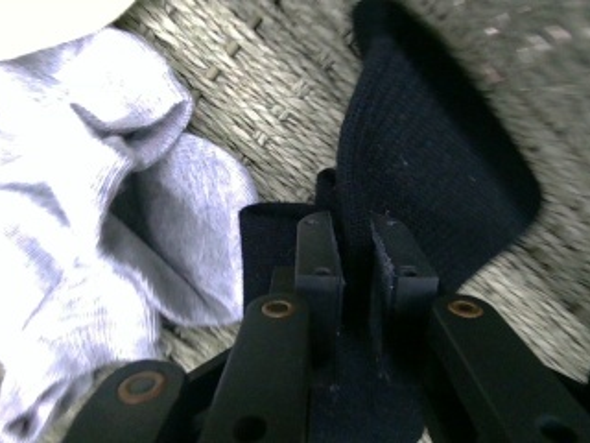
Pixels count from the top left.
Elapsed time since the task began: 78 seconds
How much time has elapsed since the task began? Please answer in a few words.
78 seconds
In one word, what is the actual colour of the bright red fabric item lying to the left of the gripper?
Grey
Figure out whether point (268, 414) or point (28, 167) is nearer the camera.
point (268, 414)
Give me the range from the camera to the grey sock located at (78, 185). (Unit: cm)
9
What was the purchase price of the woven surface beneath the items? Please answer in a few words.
Cannot be determined from the photo
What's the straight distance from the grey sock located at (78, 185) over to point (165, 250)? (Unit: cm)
5
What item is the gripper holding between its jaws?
A black sock
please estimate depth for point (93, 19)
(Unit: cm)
12
